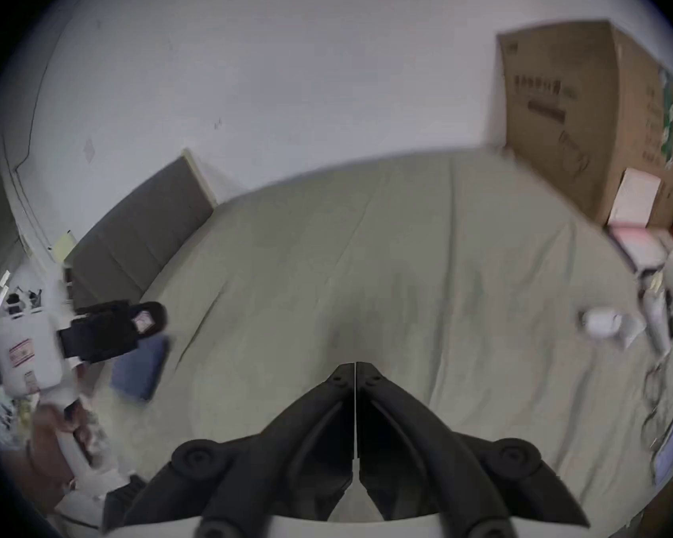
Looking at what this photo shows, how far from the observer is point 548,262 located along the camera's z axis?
10.95 inches

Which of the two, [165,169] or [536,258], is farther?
[165,169]

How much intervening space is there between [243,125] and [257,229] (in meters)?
0.589

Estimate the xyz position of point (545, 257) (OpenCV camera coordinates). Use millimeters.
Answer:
(372, -23, 288)

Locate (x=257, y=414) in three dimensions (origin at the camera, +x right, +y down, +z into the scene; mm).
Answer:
(-116, 206, 268)

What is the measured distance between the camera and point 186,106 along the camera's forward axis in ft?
2.554

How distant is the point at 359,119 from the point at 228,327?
0.868m

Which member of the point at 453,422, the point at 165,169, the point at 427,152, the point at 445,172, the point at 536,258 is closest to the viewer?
the point at 453,422

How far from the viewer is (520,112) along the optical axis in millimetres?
493

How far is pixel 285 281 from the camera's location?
1.499ft

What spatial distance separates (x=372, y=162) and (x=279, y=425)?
0.902 metres

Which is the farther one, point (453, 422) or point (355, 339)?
point (355, 339)

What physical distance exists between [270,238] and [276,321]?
298 mm

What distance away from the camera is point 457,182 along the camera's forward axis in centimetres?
53.3

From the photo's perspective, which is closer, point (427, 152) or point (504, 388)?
point (504, 388)

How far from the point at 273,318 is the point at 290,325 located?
44 millimetres

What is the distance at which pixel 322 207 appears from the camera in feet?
2.122

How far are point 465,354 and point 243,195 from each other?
118.6 centimetres

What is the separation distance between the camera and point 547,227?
1.073 ft

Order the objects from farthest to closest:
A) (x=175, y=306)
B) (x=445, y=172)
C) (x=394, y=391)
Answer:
(x=445, y=172)
(x=175, y=306)
(x=394, y=391)

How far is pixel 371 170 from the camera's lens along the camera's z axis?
754 mm

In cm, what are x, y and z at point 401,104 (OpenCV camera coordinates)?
(24.1, -64.6, 70.9)

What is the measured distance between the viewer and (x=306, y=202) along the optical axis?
2.347ft
